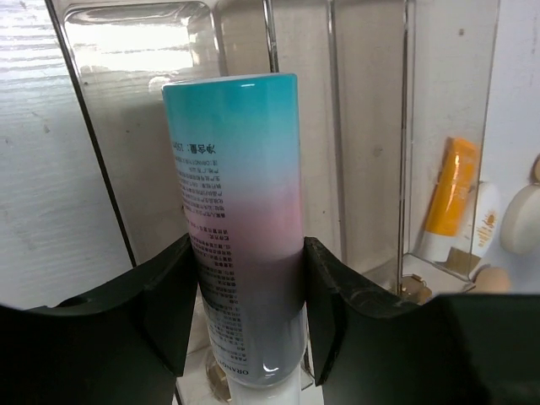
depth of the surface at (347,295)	8 centimeters
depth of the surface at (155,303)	9 centimeters
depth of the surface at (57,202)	17 centimeters
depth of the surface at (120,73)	17 centimeters
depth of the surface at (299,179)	11 centimeters
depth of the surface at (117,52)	17 centimeters
